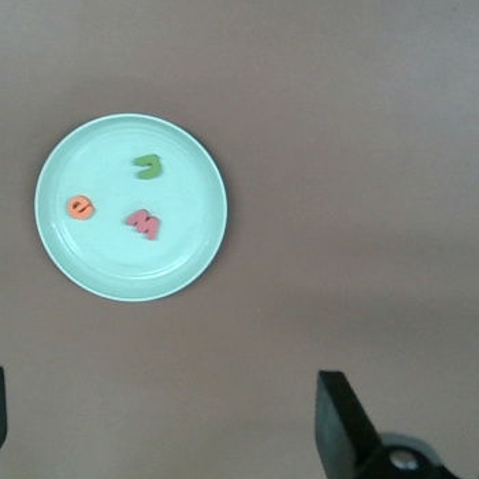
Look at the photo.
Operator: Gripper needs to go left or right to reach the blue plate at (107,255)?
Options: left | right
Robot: left
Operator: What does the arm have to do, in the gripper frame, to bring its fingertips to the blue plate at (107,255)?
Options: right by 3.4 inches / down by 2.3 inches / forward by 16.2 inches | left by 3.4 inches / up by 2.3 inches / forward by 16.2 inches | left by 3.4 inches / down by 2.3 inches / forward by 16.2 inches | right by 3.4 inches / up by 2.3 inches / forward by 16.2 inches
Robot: left by 3.4 inches / down by 2.3 inches / forward by 16.2 inches
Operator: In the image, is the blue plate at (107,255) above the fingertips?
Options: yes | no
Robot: yes
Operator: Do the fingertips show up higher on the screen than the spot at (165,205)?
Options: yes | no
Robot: no
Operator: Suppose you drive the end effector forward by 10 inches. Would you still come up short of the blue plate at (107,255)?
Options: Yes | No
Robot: Yes
